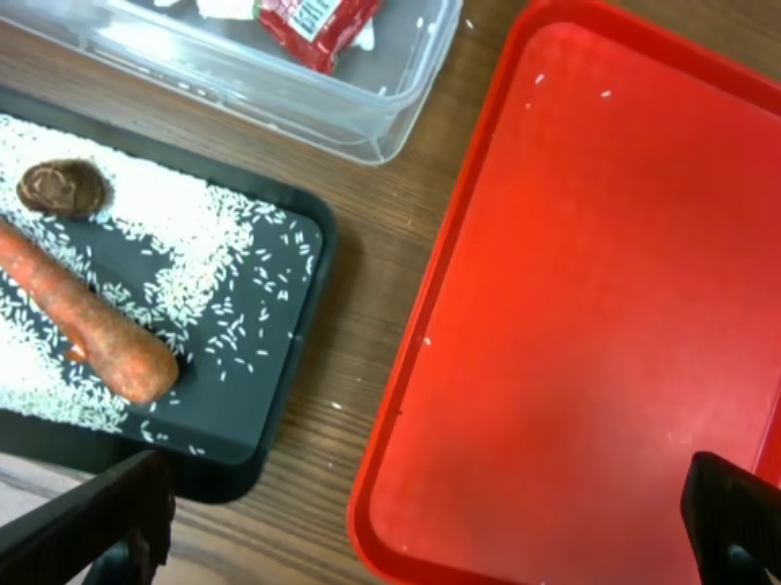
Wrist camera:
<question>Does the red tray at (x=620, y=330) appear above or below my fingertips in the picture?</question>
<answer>above</answer>
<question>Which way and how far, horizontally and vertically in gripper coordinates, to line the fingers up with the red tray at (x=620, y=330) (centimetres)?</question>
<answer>13.3 to the right / 11.5 down</answer>
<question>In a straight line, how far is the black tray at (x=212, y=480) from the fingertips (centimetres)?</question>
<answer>28.2</answer>
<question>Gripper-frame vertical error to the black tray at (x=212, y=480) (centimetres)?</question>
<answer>17.6 down</answer>
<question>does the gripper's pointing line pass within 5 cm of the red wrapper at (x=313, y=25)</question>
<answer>no</answer>
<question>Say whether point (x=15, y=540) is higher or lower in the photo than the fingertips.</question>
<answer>lower</answer>
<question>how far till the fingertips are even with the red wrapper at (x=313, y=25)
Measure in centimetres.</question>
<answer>27.5</answer>
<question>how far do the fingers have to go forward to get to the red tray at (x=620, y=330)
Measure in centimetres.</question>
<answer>25.3</answer>
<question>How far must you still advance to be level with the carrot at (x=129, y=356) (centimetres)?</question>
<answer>17.4</answer>
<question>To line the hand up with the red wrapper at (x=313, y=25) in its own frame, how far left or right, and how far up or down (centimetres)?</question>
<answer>7.0 to the left / 7.8 up</answer>
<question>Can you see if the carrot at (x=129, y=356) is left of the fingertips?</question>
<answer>yes</answer>
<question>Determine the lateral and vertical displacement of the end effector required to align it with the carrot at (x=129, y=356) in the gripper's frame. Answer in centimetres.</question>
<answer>16.8 to the left / 8.7 down</answer>
